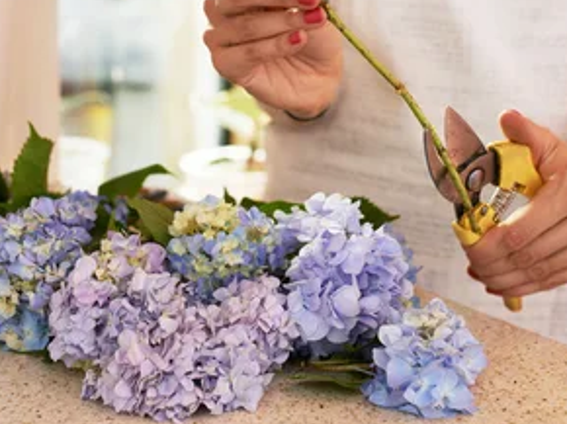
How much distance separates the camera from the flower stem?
1172mm
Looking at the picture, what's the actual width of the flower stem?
7mm
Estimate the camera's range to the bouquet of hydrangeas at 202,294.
1177mm
